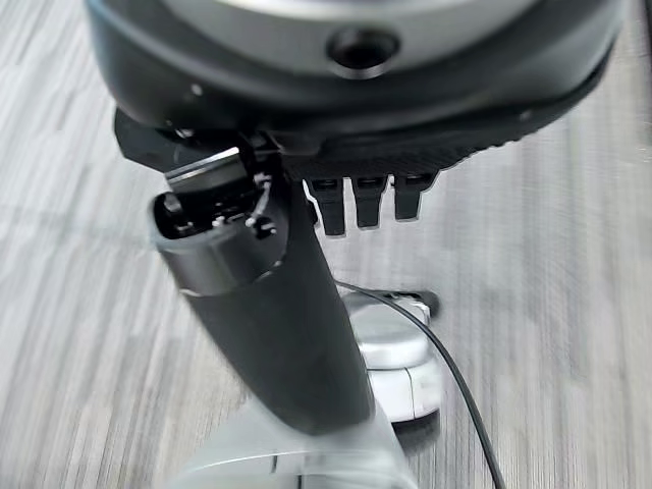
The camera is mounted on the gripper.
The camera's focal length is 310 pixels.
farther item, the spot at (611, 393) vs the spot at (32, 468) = The spot at (32, 468).
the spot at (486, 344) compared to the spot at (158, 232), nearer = The spot at (158, 232).
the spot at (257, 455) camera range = 190 millimetres.
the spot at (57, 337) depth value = 722 millimetres.
